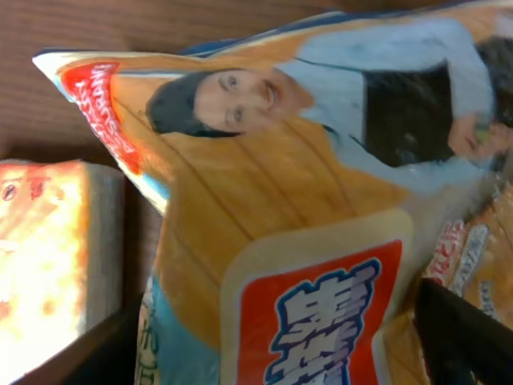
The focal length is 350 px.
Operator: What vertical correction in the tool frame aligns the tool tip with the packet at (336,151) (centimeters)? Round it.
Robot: 5 centimetres up
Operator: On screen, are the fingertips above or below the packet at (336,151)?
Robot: below
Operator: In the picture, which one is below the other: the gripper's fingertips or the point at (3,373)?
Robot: the point at (3,373)
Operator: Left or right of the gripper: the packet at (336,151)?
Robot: right
